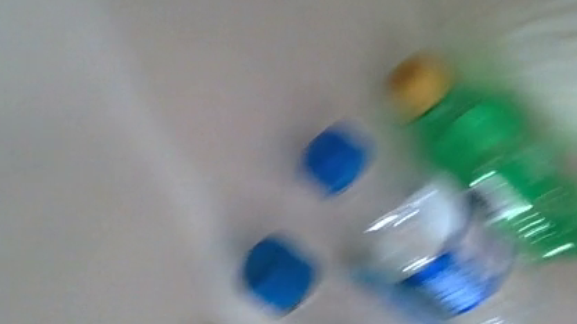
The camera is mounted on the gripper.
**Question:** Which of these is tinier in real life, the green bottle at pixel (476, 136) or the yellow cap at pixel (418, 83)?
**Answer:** The yellow cap

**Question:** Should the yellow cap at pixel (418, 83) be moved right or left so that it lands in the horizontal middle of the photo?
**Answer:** Left

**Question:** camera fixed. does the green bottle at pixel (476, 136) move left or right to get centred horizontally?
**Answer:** Left

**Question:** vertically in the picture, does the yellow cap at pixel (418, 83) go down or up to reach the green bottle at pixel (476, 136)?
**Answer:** Down

